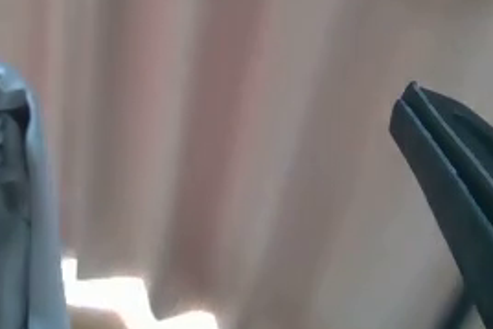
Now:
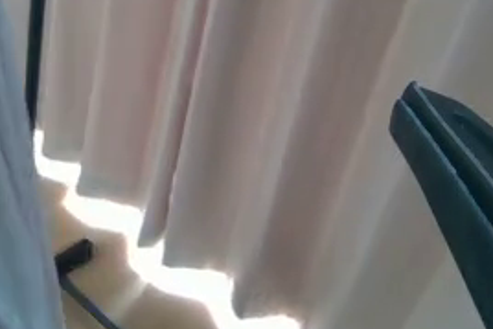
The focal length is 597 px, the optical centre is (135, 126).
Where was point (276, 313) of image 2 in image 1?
[191, 309]
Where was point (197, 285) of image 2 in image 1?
[109, 295]
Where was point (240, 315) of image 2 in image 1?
[158, 316]
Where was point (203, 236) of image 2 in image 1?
[108, 245]
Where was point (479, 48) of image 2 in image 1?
[341, 39]
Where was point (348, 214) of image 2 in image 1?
[244, 207]
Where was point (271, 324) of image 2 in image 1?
[188, 321]
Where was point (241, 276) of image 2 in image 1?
[152, 279]
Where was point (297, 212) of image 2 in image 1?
[196, 211]
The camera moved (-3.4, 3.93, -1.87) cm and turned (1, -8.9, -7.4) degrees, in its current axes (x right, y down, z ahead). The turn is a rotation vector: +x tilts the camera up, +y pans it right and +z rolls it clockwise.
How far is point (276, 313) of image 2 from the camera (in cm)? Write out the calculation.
Same point in image 1: (191, 309)
Lens distortion: small
Without the rotation = (191, 309) rotated by (-1, 8.9, 7.4) degrees = (261, 337)
Disparity in y = 337 - 313 = 24 px
Pixels from centre = 337 - 126 = 211 px
Depth = (focal length * move down - pixels from centre * move ahead) / disparity = (597 * 3.93 - 211 * (-1.87)) / 24 = (2346.21 - (-394.57)) / 24 = 2740.78 / 24 = 114.2 cm
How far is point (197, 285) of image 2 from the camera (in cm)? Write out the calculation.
Same point in image 1: (109, 295)
Lens distortion: small
Without the rotation = (109, 295) rotated by (-1, 8.9, 7.4) degrees = (179, 308)
Disparity in y = 308 - 285 = 23 px
Pixels from centre = 308 - 126 = 182 px
Depth = (focal length * move down - pixels from centre * move ahead) / disparity = (597 * 3.93 - 182 * (-1.87)) / 23 = (2346.21 - (-340.34)) / 23 = 2686.55 / 23 = 116.8 cm
